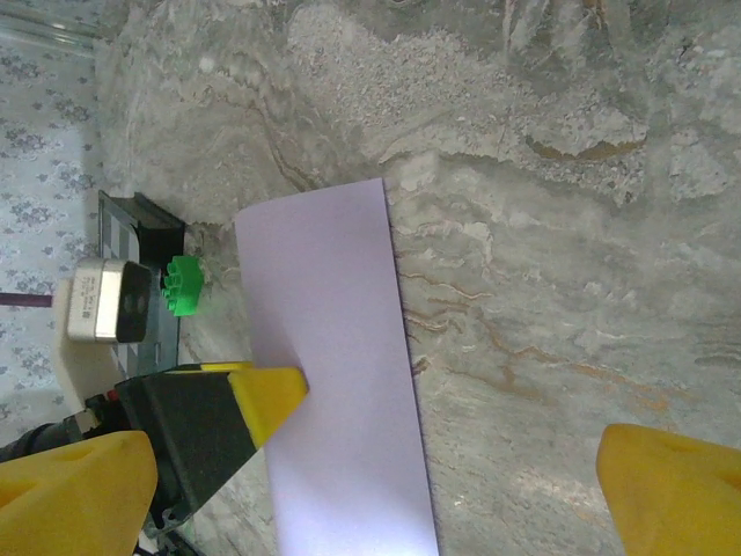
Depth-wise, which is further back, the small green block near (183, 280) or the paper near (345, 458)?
small green block
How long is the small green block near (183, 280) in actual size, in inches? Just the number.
2.2
